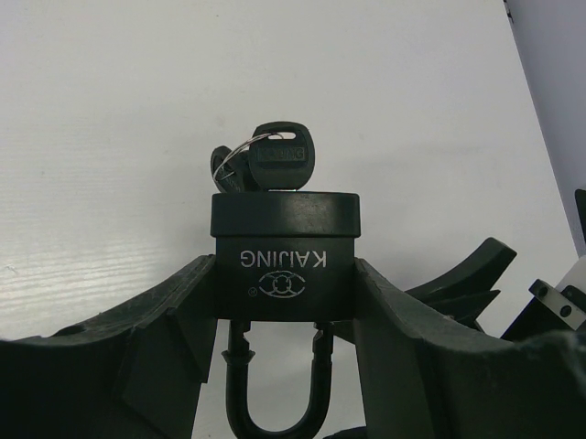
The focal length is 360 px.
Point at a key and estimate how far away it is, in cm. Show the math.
Pixel: (281, 164)
Edge pixels: (249, 155), (314, 155)
Size in pixels = 314 - 249 = 65 px
True size ~ 2.5 cm
Distance from the camera = focal length * true size / size in pixels = 360 * 2.5 / 65 = 13.8 cm
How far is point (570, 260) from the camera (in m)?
0.520
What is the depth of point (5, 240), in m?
0.233
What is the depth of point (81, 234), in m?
0.252
